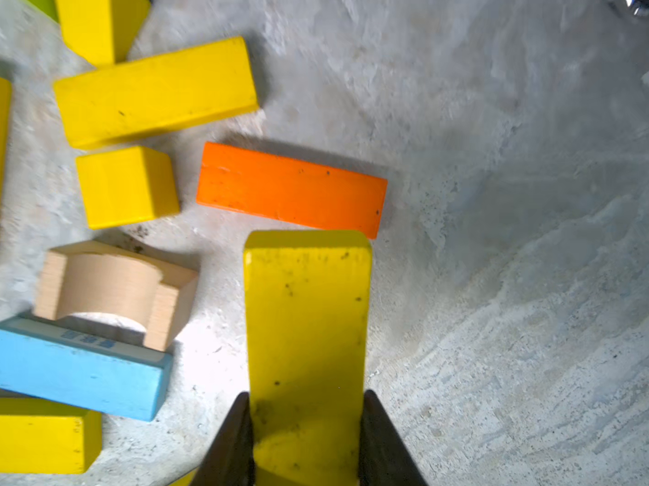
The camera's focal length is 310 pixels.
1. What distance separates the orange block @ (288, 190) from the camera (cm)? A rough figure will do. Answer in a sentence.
In camera coordinates, the orange block @ (288, 190) has a depth of 15 cm.
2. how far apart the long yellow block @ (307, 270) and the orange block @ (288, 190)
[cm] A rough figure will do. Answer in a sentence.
The direct distance between the long yellow block @ (307, 270) and the orange block @ (288, 190) works out to 8 cm.
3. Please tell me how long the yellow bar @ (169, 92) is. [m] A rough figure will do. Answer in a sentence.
The true length of the yellow bar @ (169, 92), not its pixel size, is 0.09 m.
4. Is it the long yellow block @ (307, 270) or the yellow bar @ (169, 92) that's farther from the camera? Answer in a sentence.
For the long yellow block @ (307, 270) versus the yellow bar @ (169, 92), the deeper object is the yellow bar.
